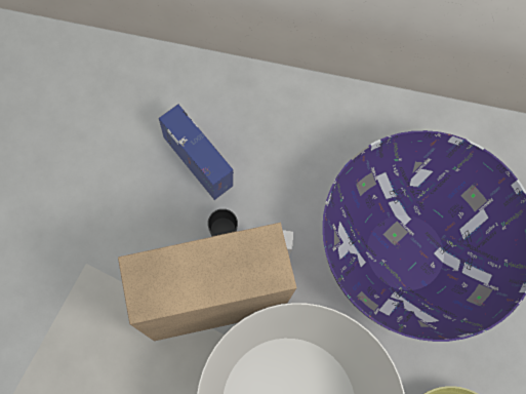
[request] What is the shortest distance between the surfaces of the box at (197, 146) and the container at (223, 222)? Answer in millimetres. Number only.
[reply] 23
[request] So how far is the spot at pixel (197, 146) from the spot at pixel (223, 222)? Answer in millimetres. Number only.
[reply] 108
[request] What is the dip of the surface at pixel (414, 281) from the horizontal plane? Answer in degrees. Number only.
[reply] 0
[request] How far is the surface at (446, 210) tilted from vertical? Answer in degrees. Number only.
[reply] 39
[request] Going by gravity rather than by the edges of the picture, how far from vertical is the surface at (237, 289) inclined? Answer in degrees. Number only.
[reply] 90
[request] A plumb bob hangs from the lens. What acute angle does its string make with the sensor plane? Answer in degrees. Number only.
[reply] 75
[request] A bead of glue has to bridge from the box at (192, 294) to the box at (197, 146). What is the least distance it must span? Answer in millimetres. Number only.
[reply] 94
